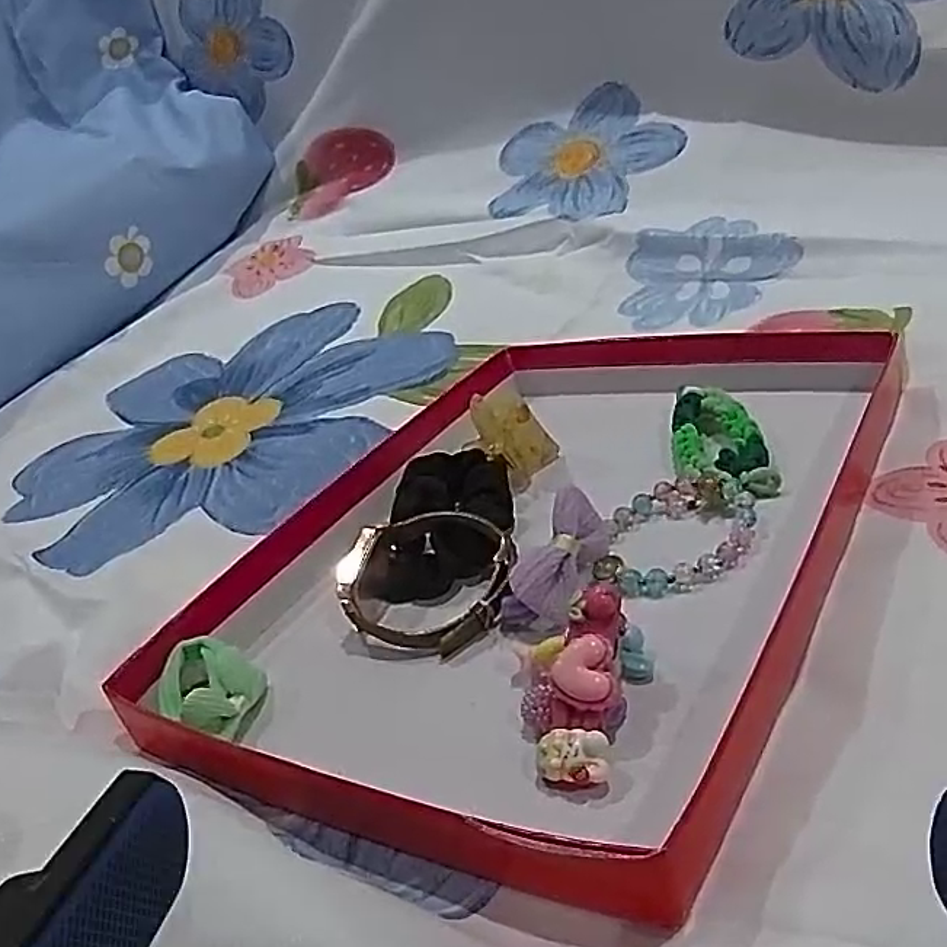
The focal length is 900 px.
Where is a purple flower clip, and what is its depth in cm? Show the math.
Location: (546, 575)
Opposite edges: (519, 628), (591, 503)
Size in the image = sqrt((591 - 519)^2 + (628 - 503)^2) = 144 px
Real size: about 5.1 cm
Distance = focal length * real size / size in the image = 900 * 5.1 / 144 = 31.9 cm
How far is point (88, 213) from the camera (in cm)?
65.3
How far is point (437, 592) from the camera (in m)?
0.334
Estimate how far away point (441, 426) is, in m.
0.438
